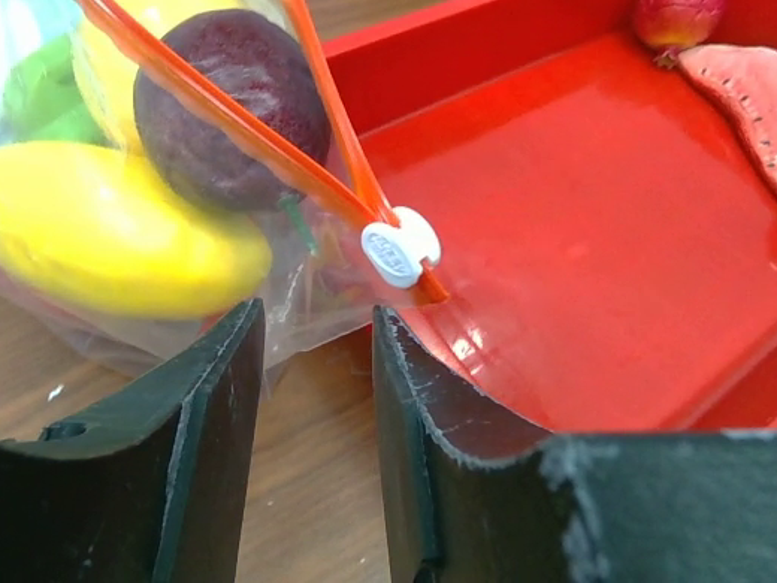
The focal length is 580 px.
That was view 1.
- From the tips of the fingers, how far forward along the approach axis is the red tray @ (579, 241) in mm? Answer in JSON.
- {"estimate_mm": 156}
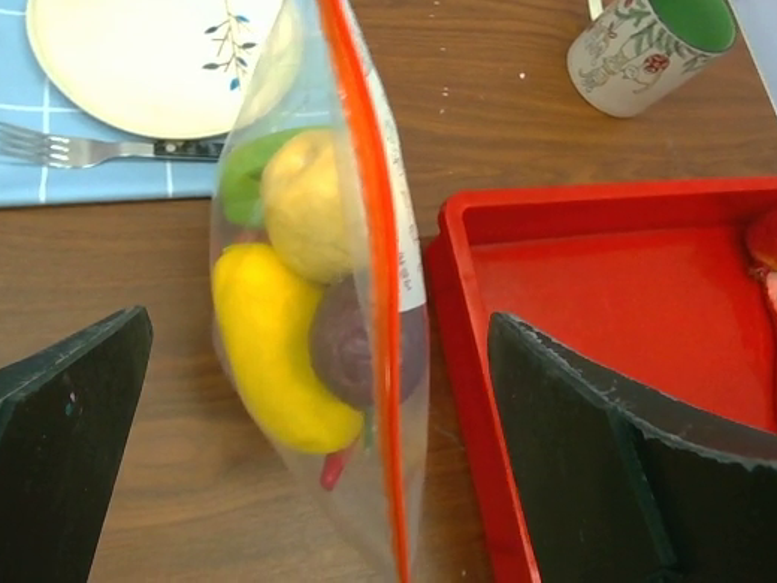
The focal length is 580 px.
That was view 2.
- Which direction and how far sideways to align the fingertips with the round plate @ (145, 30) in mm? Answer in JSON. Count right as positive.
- {"right_mm": -148}
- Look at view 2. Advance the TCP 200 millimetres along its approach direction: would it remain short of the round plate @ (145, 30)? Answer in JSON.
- {"estimate": true}
